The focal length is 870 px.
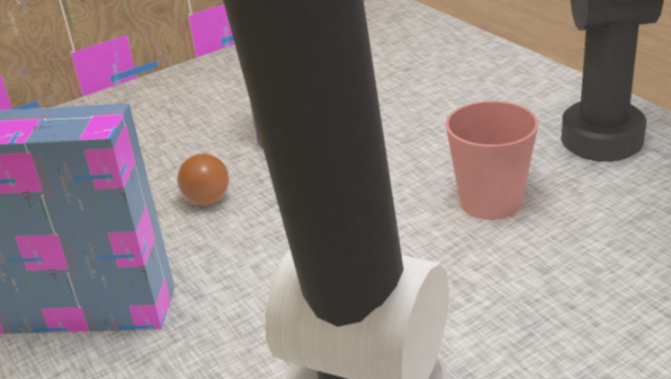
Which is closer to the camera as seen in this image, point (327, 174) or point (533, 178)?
point (327, 174)

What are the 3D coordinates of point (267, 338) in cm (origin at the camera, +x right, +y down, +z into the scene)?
(-4.9, 10.7, 62.5)

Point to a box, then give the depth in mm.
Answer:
[58,218], 728 mm

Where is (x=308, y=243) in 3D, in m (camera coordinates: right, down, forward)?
(-0.017, 0.034, 0.548)

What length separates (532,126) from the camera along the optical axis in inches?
34.16

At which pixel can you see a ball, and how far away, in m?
(202, 179), 0.921 m

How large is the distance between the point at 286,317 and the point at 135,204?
0.648 ft

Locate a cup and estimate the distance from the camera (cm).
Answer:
(491, 165), 84.0 cm

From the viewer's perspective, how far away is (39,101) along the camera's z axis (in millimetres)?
1177

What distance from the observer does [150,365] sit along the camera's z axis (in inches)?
29.81

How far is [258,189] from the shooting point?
3.194 ft

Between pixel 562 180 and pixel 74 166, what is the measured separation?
1.681 ft

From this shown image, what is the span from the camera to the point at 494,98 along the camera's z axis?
110.0cm

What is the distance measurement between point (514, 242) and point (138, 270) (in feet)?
1.18

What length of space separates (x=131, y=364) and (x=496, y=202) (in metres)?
0.38

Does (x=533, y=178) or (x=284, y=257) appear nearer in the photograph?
(x=284, y=257)

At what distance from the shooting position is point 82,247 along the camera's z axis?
2.443 ft

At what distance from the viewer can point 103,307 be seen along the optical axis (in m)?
0.78

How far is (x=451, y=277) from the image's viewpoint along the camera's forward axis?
820 millimetres

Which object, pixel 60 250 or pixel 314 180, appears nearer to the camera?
pixel 314 180
